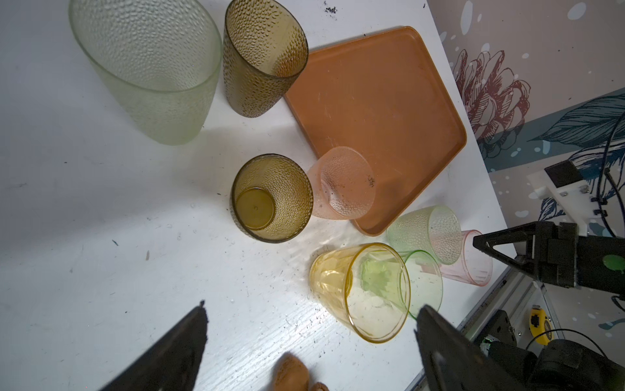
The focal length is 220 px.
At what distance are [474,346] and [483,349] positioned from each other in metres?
0.456

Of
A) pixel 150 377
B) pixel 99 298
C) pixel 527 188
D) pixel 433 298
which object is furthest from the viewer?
pixel 527 188

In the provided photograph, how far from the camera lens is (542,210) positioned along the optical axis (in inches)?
20.23

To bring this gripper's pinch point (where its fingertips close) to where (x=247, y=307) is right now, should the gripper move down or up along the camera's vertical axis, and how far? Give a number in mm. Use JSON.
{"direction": "down", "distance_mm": 67}

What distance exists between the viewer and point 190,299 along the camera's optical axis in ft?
0.704

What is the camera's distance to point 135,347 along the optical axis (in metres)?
0.190

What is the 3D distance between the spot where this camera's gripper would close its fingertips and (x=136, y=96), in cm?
15.5

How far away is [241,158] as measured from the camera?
26.3cm

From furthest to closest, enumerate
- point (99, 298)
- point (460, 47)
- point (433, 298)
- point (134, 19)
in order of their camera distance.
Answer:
point (460, 47) > point (433, 298) > point (99, 298) > point (134, 19)

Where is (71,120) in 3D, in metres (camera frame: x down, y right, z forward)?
(-0.059, -0.218, 0.198)

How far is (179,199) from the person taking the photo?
8.88 inches

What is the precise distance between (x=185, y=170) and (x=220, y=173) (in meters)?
0.035

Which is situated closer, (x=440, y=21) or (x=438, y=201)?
(x=438, y=201)

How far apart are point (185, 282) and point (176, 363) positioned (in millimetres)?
164

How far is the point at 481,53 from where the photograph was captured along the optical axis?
1.758 ft

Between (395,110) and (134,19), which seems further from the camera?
(395,110)

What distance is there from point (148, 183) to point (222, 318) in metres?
0.146

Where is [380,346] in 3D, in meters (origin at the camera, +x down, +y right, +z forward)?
(0.203, 0.096, 0.304)

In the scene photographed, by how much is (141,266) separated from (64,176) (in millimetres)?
96

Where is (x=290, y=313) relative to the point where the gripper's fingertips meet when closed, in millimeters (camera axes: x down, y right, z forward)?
(83, -24, 162)

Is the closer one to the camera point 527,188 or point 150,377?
point 150,377

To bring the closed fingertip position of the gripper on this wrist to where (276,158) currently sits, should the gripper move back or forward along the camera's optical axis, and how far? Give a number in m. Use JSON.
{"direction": "forward", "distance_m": 0.107}

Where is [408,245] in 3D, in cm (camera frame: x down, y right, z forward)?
(7.1, 13.4, 30.4)

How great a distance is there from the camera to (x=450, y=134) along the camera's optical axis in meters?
0.478

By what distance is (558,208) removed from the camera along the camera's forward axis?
48.9 cm

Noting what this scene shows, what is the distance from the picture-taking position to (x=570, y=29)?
16.24 inches

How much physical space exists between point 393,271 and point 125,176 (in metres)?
0.285
